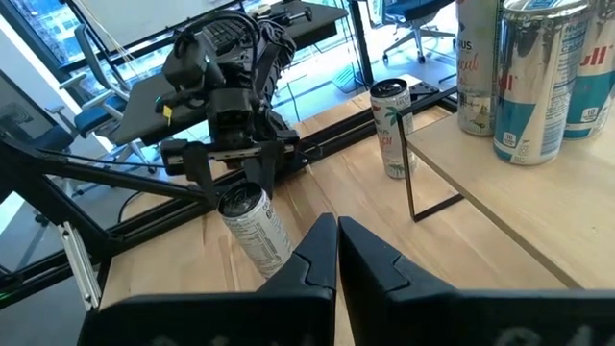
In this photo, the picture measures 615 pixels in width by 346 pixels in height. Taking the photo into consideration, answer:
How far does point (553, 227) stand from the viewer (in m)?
0.230

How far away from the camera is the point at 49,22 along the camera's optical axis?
9.026 feet

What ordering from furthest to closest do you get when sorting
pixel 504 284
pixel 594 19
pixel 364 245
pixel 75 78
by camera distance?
pixel 75 78
pixel 504 284
pixel 594 19
pixel 364 245

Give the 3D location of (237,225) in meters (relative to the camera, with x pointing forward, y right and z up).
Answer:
(0.356, -0.087, -0.060)

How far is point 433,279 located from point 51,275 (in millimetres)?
752

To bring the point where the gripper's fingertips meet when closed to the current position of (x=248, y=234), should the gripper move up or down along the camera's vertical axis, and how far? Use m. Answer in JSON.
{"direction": "down", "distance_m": 0.054}

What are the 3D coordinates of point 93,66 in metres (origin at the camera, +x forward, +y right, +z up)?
(2.427, -1.734, 0.833)

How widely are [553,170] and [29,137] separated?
11.104 feet

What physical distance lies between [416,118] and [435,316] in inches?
25.47

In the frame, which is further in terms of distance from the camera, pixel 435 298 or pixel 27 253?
pixel 27 253

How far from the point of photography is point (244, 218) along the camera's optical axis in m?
0.354

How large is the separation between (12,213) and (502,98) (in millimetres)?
3848

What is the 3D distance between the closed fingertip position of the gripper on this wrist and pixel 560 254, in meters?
0.195

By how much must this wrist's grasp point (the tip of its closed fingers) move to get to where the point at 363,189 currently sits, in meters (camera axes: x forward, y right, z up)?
(0.425, 0.075, -0.011)

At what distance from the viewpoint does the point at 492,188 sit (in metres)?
0.273

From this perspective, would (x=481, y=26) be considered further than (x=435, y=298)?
Yes

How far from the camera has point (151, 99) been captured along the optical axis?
1.100m

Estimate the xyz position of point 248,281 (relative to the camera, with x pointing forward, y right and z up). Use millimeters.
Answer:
(458, -96, -160)

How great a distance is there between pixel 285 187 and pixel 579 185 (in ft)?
1.457

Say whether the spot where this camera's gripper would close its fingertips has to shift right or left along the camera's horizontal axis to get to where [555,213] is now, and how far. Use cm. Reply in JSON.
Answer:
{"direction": "right", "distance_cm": 17.6}

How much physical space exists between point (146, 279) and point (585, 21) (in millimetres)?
630

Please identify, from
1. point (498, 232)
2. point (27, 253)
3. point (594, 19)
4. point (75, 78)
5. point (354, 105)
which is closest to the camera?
point (594, 19)

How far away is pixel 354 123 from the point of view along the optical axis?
68.4cm

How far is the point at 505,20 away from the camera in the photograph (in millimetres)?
228

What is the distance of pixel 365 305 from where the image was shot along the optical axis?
0.071 m

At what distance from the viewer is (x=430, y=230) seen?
433 millimetres
